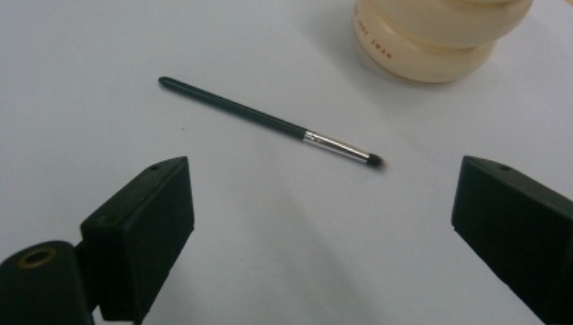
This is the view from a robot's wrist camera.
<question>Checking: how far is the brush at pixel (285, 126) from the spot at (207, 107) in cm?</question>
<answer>5.2cm</answer>
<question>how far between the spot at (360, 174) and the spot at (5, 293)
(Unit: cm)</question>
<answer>16.4cm</answer>
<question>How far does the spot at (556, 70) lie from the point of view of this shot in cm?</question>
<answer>23.7cm</answer>
